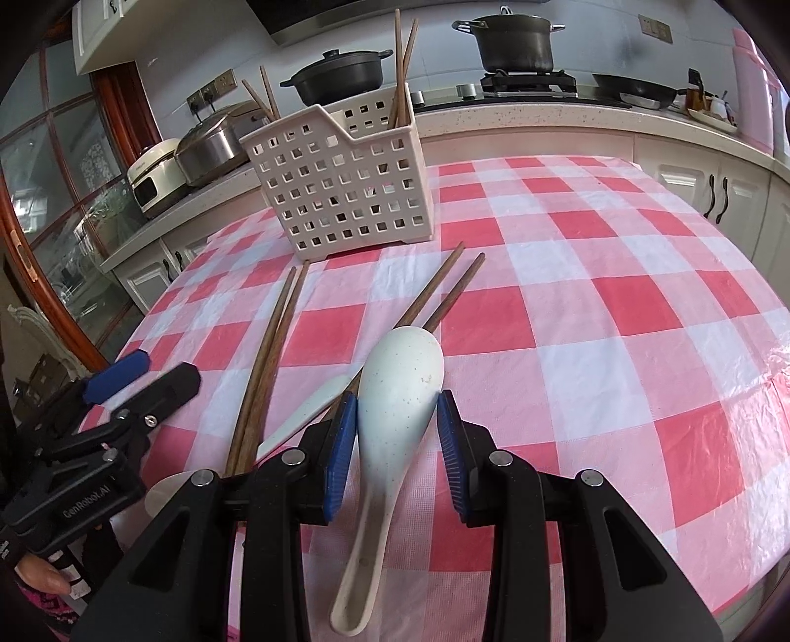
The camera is 134 millimeters above the work surface.
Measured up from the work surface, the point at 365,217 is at 36 millimeters.
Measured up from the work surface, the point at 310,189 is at 75 millimeters.
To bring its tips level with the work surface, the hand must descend 21 millimeters.
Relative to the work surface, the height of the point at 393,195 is 51 millimeters.
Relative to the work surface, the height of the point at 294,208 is 63 millimeters.
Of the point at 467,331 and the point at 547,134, the point at 467,331 is lower.
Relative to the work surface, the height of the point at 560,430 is 0 millimeters.
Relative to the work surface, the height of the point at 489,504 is 54 millimeters.
